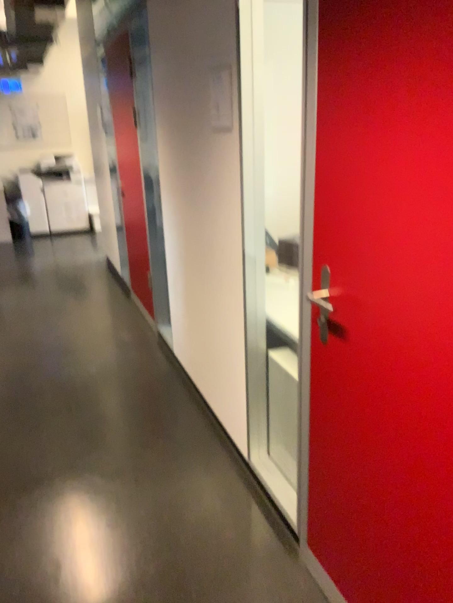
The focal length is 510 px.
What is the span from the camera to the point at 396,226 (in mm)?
1090

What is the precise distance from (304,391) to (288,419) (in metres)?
0.44

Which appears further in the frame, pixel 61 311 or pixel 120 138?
pixel 61 311

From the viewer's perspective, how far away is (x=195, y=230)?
98.9 inches

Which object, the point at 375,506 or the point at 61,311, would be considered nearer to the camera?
the point at 375,506

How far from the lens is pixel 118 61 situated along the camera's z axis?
3.62 meters

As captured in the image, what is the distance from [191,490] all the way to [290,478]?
1.76ft

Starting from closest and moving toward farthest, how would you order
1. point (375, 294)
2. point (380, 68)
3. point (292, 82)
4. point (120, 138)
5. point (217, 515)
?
point (380, 68)
point (375, 294)
point (292, 82)
point (217, 515)
point (120, 138)

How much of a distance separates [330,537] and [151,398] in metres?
1.70

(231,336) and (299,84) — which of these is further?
(231,336)

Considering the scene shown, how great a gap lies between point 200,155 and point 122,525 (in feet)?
5.32

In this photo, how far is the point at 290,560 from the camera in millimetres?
1879

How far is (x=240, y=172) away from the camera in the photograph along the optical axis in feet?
6.08

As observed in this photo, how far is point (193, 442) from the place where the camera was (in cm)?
264

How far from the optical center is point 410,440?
1.15 metres

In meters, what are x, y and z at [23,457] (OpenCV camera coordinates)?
(-1.02, 0.82, 2.57)

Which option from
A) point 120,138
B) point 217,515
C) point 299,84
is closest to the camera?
point 299,84

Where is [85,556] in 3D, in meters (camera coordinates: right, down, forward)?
(-0.54, 1.00, 1.95)

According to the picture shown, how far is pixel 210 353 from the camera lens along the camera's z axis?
254 centimetres

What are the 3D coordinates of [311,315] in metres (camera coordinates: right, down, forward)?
(0.26, 0.06, 1.51)

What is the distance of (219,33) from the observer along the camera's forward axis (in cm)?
186

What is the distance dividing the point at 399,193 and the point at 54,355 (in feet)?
10.6

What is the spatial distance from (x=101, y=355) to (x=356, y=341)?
276 centimetres
